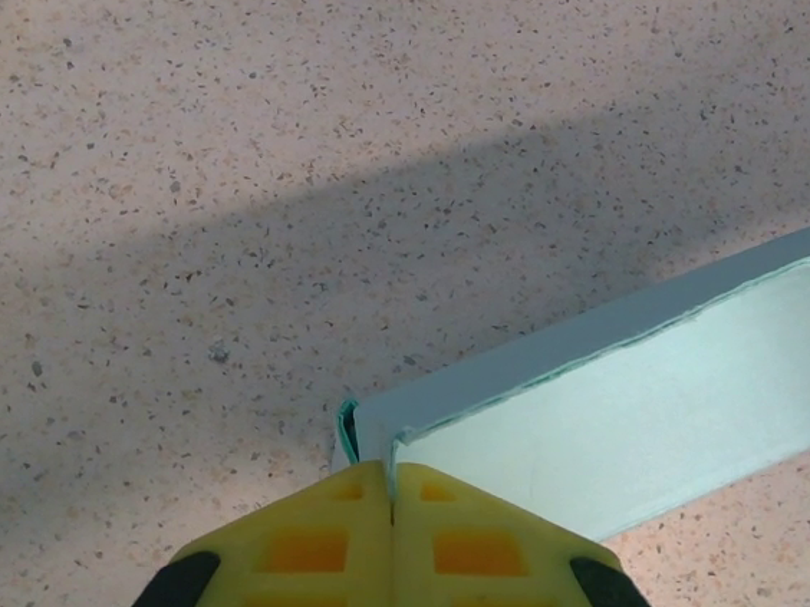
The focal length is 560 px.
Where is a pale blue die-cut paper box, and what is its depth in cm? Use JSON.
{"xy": [619, 413], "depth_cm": 11.1}
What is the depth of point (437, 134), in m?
0.251
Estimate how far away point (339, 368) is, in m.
0.215
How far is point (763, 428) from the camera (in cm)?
11.9
